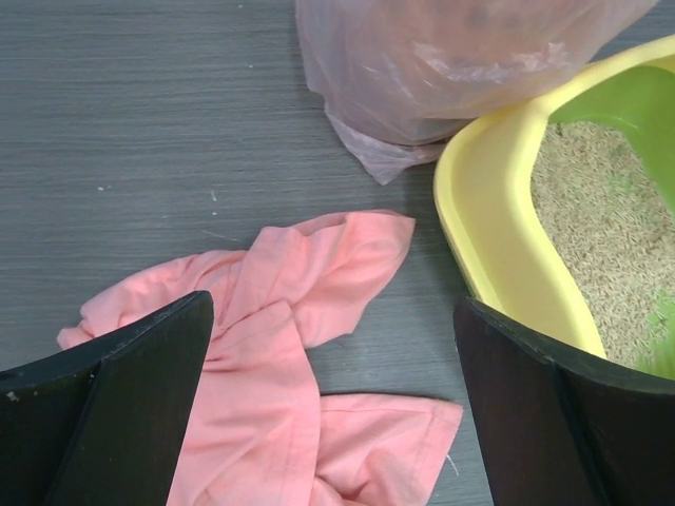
TCP to the clumped litter at pixel (605, 218) along tool axis: 212 millimetres.
the pink cloth at pixel (268, 443) offset from the jaw tips along pointing direction: 12 millimetres.
required lateral move for the clumped litter at pixel (605, 218): Right.
